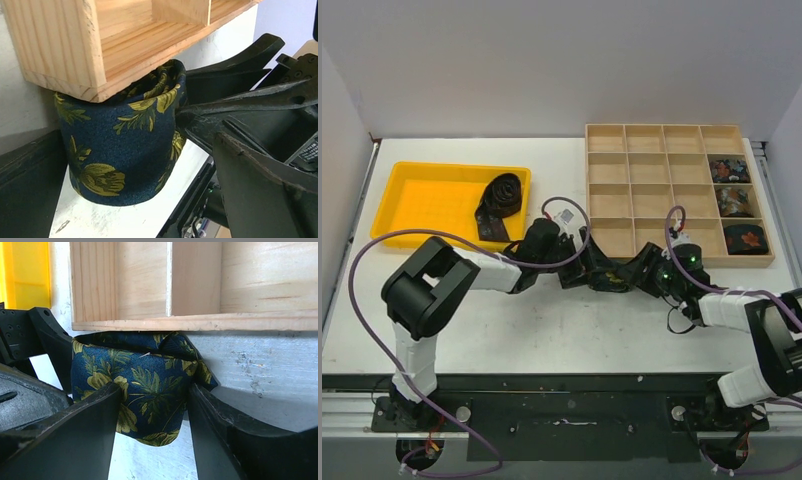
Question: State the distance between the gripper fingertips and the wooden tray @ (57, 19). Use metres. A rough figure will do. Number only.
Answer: 0.08

